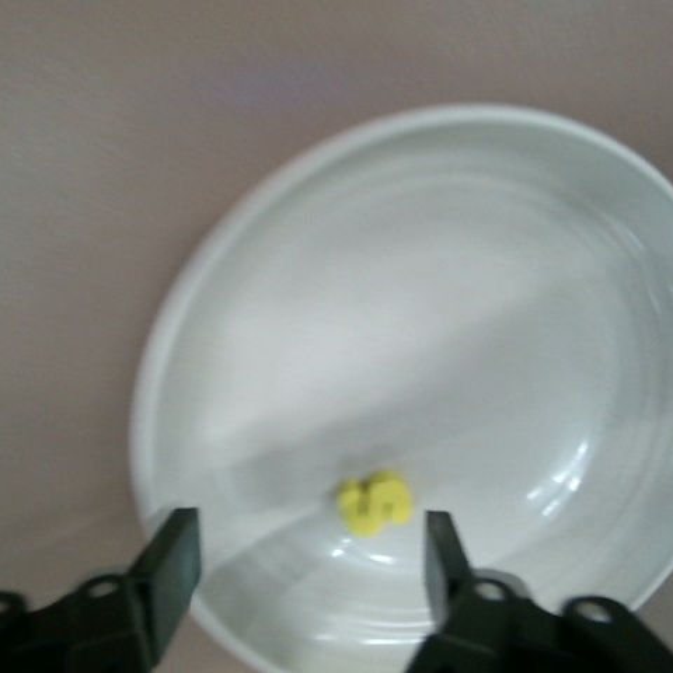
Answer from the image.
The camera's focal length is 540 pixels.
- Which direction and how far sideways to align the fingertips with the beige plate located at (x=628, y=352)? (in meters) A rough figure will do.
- The horizontal offset in the image from the tool tip to the beige plate located at (x=628, y=352) is 0.11 m right.
